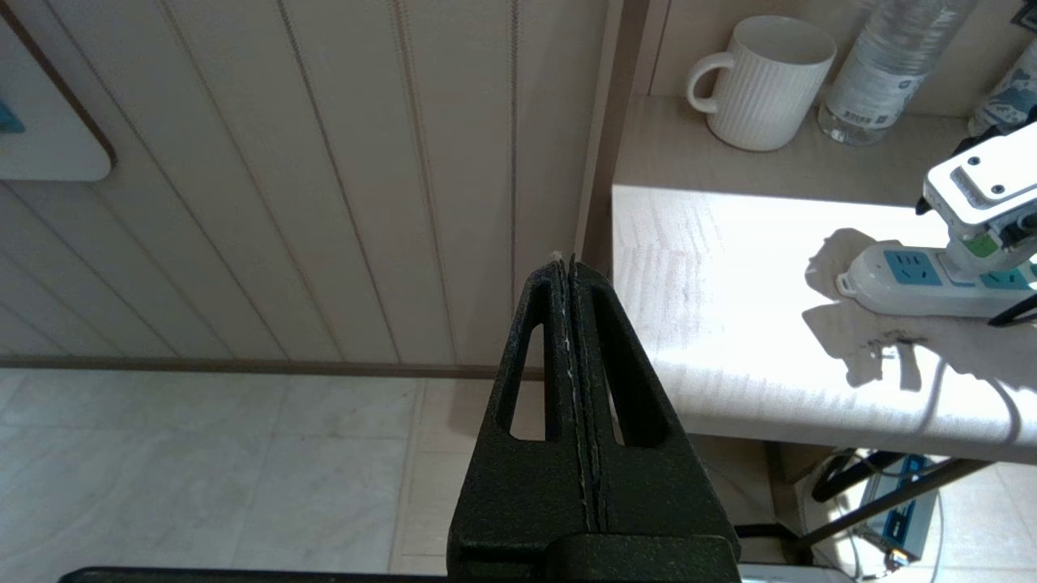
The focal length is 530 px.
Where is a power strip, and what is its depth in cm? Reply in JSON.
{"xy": [898, 280], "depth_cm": 38.5}
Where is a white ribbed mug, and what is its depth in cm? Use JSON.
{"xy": [783, 82], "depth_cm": 47.0}
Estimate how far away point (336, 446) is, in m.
1.098
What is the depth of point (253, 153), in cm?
66.1
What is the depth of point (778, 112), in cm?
49.4
